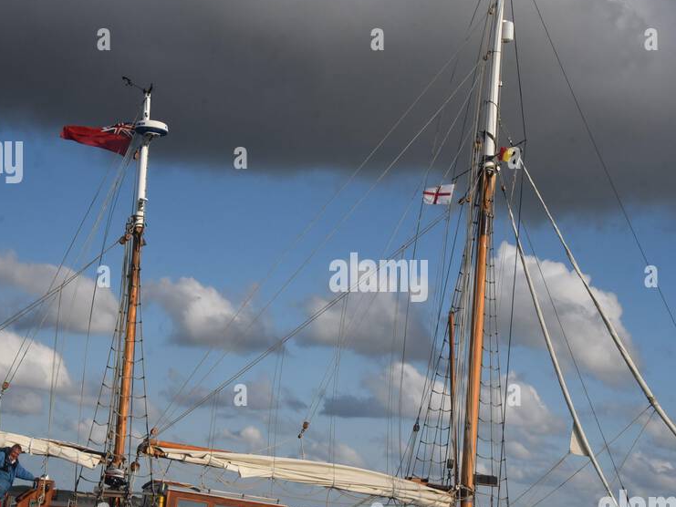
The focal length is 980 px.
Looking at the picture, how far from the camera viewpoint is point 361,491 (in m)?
33.6

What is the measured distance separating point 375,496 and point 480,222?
11.4m

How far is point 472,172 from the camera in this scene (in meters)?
38.9

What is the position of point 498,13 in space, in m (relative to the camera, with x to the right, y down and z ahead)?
(6.42, -9.55, 39.57)

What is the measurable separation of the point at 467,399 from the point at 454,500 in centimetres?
375

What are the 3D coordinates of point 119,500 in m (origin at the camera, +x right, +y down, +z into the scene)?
(-7.35, 8.32, 32.91)

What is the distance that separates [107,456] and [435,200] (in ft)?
52.7

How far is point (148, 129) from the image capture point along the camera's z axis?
4165 centimetres

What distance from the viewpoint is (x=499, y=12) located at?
39.6 m

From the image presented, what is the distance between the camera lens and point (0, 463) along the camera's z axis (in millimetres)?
33973

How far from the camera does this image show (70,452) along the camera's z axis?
3593 cm

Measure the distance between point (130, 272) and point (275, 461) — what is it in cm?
1162

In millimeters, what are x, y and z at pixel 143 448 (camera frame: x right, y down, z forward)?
(-6702, 6729, 33772)

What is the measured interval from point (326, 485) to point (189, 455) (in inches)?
191

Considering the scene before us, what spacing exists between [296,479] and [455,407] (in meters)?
8.68

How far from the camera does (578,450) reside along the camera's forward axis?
34275 millimetres

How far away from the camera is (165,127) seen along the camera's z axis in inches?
1657

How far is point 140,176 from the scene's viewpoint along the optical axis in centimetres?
4204
